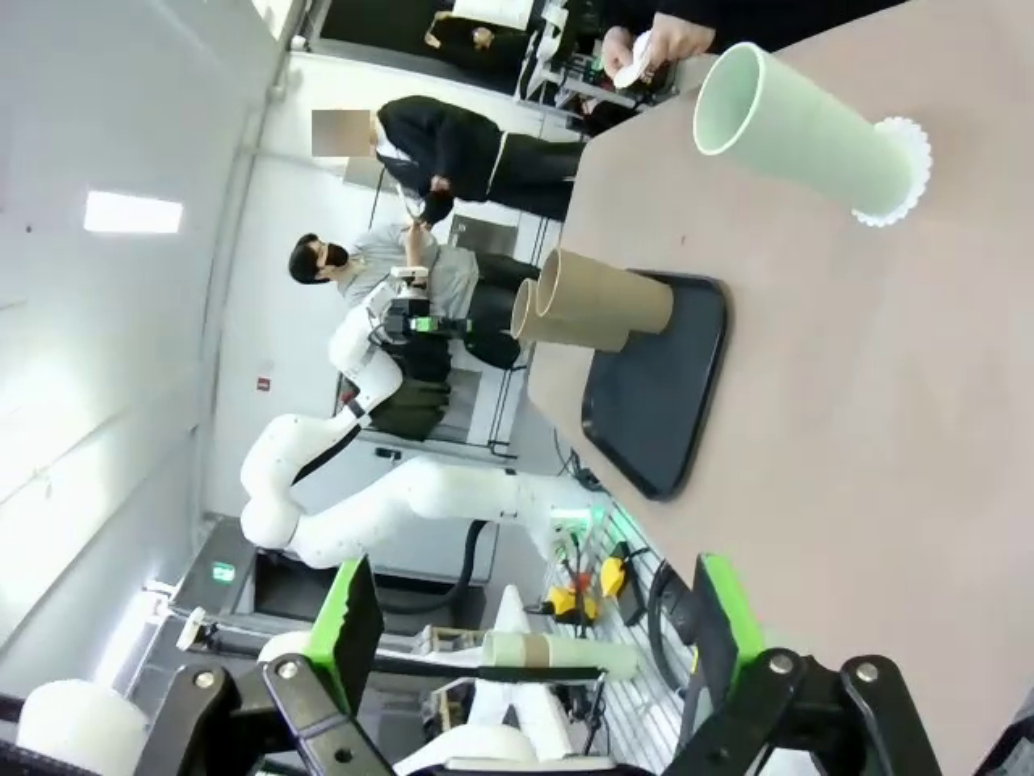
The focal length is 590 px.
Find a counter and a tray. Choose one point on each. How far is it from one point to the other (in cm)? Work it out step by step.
Counter: at (905, 421), depth ≈ 34.5 cm
Tray: at (663, 406), depth ≈ 69.1 cm
Offset in the image plane ≈ 9.6 cm
Depth offset = 69.1 − 34.5 = 34.6 cm
Total distance = √(offset in the image plane² + depth offset²) = √(9.6² + 34.6²) = 35.9 cm
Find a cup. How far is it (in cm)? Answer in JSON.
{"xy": [792, 131], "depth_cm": 31.8}
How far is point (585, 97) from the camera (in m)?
3.250
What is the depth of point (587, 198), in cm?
114.2
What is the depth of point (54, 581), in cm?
202.2
